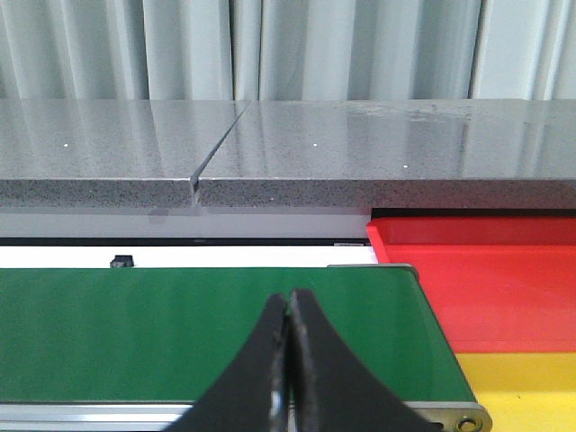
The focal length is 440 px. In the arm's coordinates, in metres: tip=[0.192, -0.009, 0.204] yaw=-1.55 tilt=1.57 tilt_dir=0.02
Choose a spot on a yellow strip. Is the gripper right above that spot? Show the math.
Yellow strip: at (526, 391)
Going straight down, the gripper lands: below the picture
Offset right in the picture ≈ 0.175 m
Offset up in the picture ≈ 0.175 m
Picture right, in the arm's axes = (cos(yaw), sin(yaw)) = (cos(-1.55), sin(-1.55)) = (0.021, -1.000)
Picture up, in the arm's axes = (-sin(yaw), cos(yaw)) = (1.000, 0.021)
Move = offset right × picture right + offset up × picture up = 0.175 × (0.021, -1.000) + 0.175 × (1.000, 0.021) = (0.179, -0.171) m
Goal = tip + move = (0.192, -0.009) + (0.179, -0.171) = (0.371, -0.180) m
Distance to move = √(0.179² + (-0.171)²) = 0.248 m
Lined up (within 0.02 m)? 0.248 ≥ 0.02, so no
